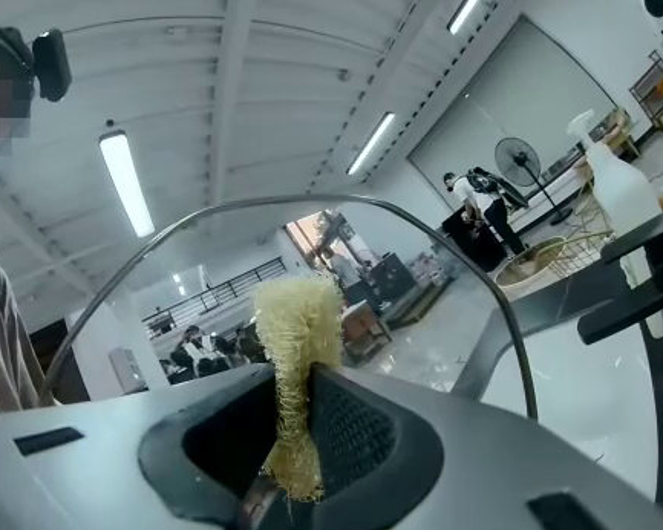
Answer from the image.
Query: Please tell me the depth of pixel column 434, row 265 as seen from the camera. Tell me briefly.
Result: Somewhere near 4.49 m.
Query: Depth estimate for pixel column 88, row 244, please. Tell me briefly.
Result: About 1.84 m.
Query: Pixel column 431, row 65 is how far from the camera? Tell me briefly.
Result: 2.82 m from the camera.
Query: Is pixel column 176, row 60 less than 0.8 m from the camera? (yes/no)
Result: No.
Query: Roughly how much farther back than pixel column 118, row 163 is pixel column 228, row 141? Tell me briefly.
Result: Around 0.76 m, I think.
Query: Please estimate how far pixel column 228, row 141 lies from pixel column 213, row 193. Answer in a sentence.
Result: That's roughly 0.82 m.
